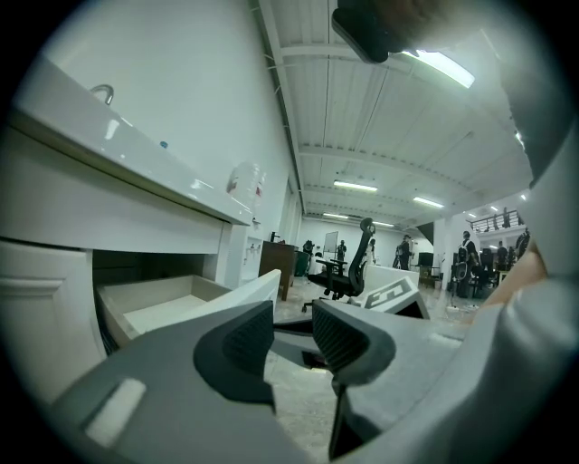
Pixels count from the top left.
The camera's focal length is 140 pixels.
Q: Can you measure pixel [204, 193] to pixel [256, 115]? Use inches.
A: Approximately 59.1 inches.
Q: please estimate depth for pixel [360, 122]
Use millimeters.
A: Maybe 1868 millimeters.
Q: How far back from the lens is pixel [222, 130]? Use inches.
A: I'd estimate 30.8 inches.
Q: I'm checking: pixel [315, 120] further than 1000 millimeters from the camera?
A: Yes.
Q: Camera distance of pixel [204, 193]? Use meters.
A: Looks like 0.213 meters.
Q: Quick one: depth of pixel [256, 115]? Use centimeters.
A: About 115.3 centimeters.
